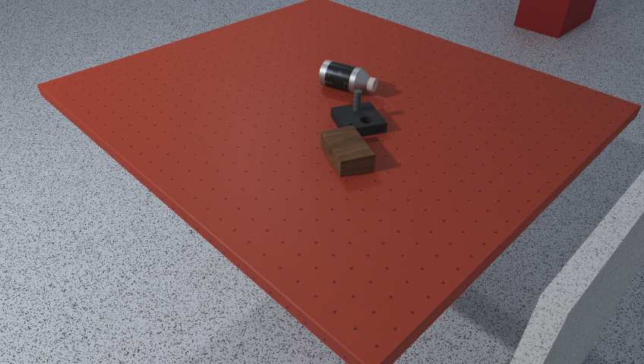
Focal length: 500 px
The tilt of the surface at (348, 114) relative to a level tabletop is 0 degrees.
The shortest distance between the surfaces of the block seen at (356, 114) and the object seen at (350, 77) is 4.7 centimetres.
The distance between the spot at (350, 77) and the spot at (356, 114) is 11.8 centimetres.
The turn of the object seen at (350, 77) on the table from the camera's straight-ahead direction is 62 degrees.
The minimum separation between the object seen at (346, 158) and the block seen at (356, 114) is 0.6 centimetres.
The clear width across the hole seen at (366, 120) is 2.5 centimetres.
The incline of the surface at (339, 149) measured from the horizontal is 0 degrees.
